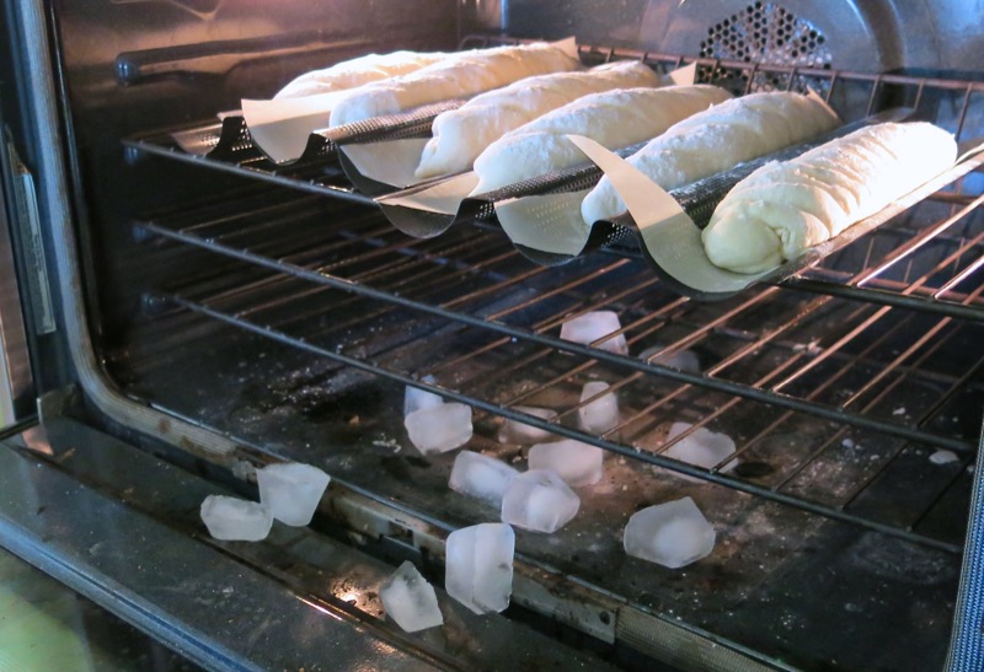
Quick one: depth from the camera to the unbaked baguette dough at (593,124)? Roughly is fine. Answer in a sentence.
The distance between the lens and the unbaked baguette dough at (593,124) is 1050 mm.
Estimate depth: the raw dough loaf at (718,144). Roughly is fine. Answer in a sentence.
The depth at the raw dough loaf at (718,144) is 1006 mm.
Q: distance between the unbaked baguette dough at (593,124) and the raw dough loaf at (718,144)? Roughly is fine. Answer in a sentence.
distance from the unbaked baguette dough at (593,124) to the raw dough loaf at (718,144) is roughly 96 mm
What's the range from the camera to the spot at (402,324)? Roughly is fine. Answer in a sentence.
The distance from the camera to the spot at (402,324) is 1262 mm.
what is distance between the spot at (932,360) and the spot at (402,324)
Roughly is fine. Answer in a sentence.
Measured in 3D, the distance from the spot at (932,360) to the spot at (402,324) is 438 mm.
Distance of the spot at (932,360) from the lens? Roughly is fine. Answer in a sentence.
From the viewpoint of this photo, the spot at (932,360) is 1146 mm away.
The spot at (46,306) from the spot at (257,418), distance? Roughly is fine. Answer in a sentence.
The straight-line distance between the spot at (46,306) and the spot at (257,418) is 180 mm.
